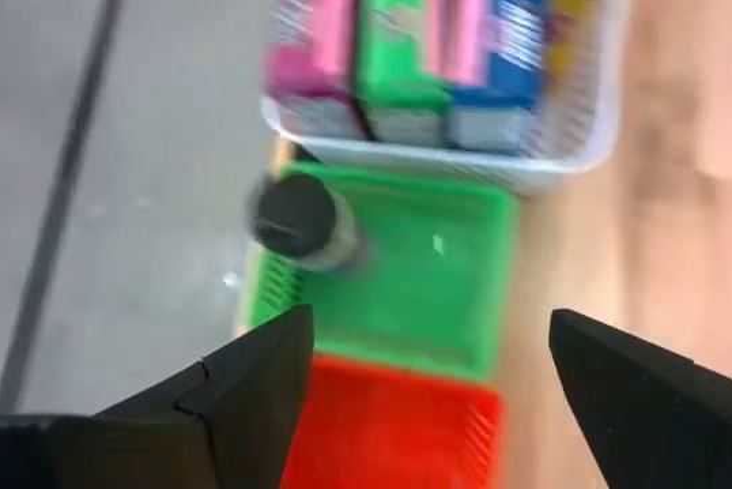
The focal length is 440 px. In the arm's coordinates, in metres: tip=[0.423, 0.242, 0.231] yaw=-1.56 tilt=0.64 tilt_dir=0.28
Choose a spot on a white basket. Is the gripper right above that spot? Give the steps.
White basket: at (553, 140)
Where the gripper would land: (467, 351)
Error right in the image ≈ 0.062 m
Error up in the image ≈ 0.128 m
Image right, in the arm's axes = (cos(yaw), sin(yaw)) = (cos(-1.56), sin(-1.56)) = (0.011, -1.000)
Image up, in the arm's axes = (-sin(yaw), cos(yaw)) = (1.000, 0.011)
Move = error right × image right + error up × image up = 0.062 × (0.011, -1.000) + 0.128 × (1.000, 0.011) = (0.129, -0.061) m
New position = tip + move = (0.423, 0.242) + (0.129, -0.061) = (0.552, 0.181) m
Length of the move = √(0.129² + (-0.061)²) = 0.143 m
Lined up (within 0.02 m)? 0.143 ≥ 0.02, so no
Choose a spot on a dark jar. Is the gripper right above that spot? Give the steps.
Dark jar: at (301, 219)
Where the gripper would land: (467, 351)
Error right in the image ≈ -0.075 m
Error up in the image ≈ 0.062 m
Image right, in the arm's axes = (cos(yaw), sin(yaw)) = (cos(-1.56), sin(-1.56)) = (0.011, -1.000)
Image up, in the arm's axes = (-sin(yaw), cos(yaw)) = (1.000, 0.011)
Move = error right × image right + error up × image up = -0.075 × (0.011, -1.000) + 0.062 × (1.000, 0.011) = (0.061, 0.076) m
New position = tip + move = (0.423, 0.242) + (0.061, 0.076) = (0.484, 0.318) m
Length of the move = √(0.061² + 0.076²) = 0.097 m
Lined up (within 0.02 m)? 0.097 ≥ 0.02, so no
